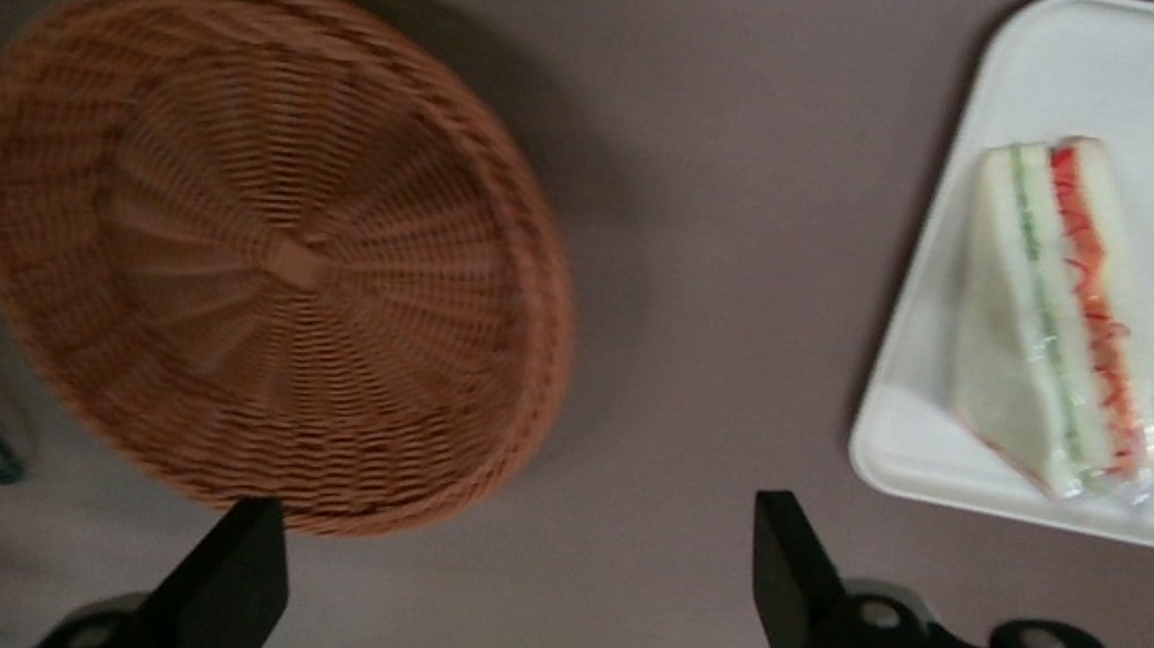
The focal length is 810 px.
Pushing it toward the image centre, which direction does the round reddish-brown woven basket @ [267, 251] go: right or left?
right
For someone looking through this camera's viewfinder, is the round reddish-brown woven basket @ [267, 251] on their right or left?
left
